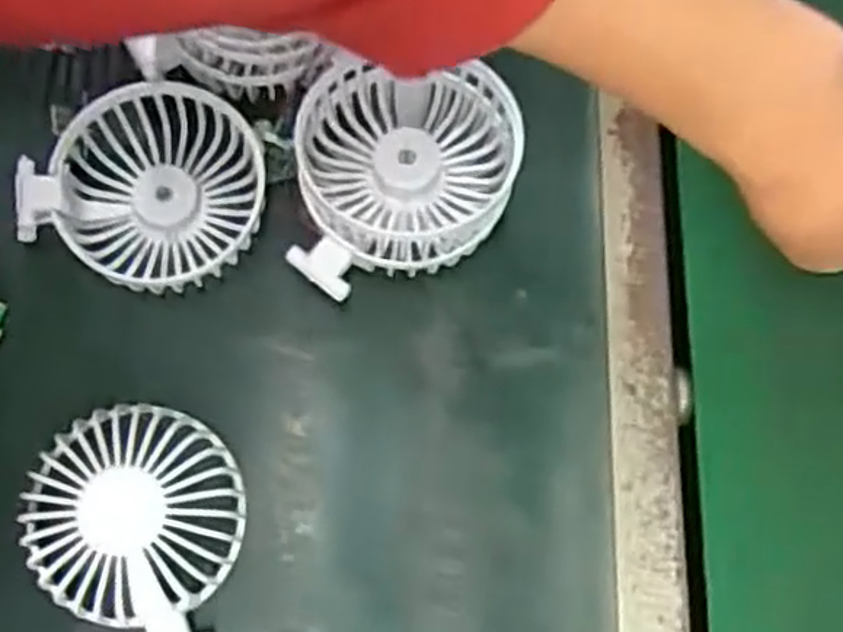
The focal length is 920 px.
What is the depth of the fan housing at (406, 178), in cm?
39.2
